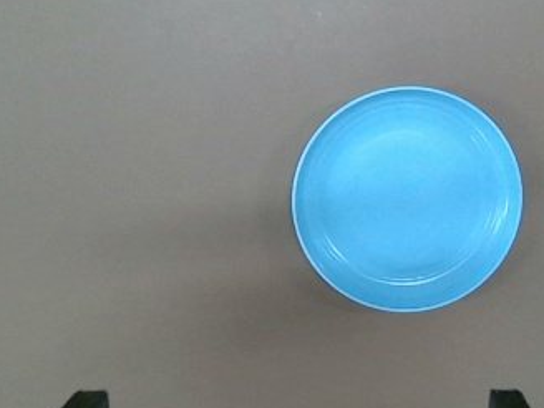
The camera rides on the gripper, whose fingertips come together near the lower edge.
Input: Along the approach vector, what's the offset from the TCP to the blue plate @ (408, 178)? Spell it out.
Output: forty centimetres
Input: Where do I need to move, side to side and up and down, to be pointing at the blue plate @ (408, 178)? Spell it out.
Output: seven centimetres to the right and one centimetre up
